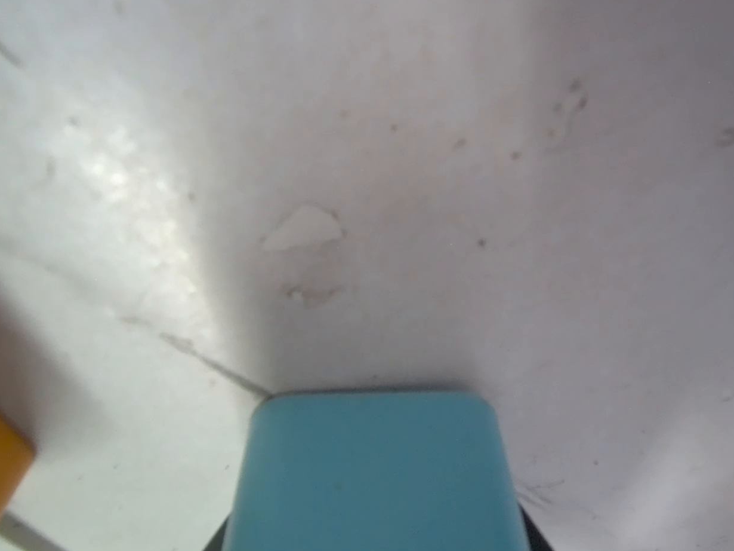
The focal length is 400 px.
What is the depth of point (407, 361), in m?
0.074
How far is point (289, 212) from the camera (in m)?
0.054
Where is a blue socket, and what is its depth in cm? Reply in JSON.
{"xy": [374, 511], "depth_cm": 6.3}
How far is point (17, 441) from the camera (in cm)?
7.4
